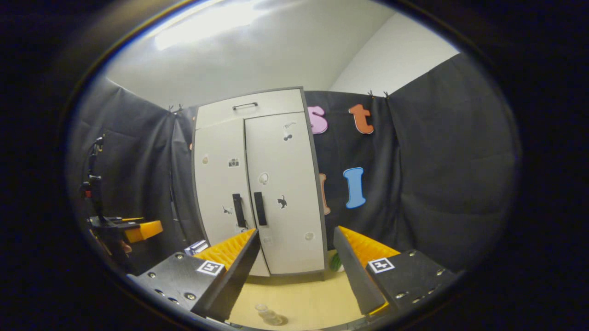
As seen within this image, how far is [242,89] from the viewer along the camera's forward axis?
2.143 meters

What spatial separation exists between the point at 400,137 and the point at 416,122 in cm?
21.7

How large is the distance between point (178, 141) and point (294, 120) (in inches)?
34.83

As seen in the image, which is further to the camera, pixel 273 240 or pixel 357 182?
pixel 357 182

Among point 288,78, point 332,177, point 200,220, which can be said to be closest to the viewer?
point 200,220

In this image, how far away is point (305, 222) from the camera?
1.772 feet

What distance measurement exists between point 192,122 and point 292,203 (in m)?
0.971

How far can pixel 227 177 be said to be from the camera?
532 mm

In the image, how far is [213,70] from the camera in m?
1.469

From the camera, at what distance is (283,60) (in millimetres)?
1606

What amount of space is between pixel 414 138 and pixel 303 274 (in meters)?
1.222

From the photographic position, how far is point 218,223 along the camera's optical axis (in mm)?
508

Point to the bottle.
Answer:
(268, 315)

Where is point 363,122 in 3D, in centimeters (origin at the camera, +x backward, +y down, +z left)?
(-98.0, -39.6, -51.5)

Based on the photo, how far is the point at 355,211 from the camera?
36.75 inches

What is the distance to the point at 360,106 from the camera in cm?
99.3

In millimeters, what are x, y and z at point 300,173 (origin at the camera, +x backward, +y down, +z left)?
(-556, 17, -21)

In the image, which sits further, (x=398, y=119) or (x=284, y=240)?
(x=398, y=119)
